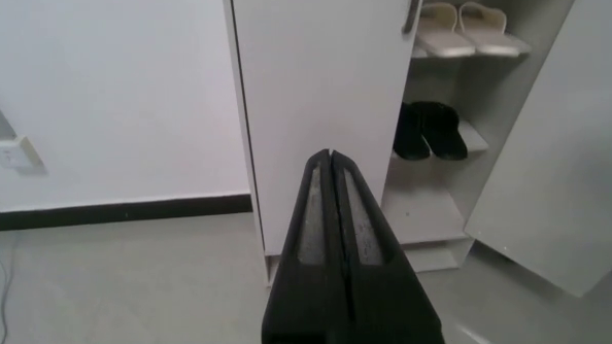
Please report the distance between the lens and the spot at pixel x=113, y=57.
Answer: About 65.2 cm.
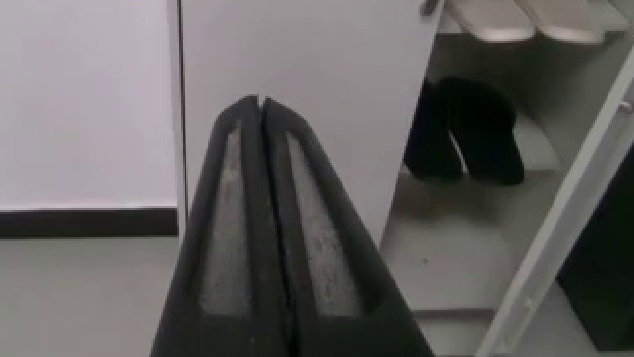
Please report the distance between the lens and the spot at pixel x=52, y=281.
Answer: About 98.2 cm.
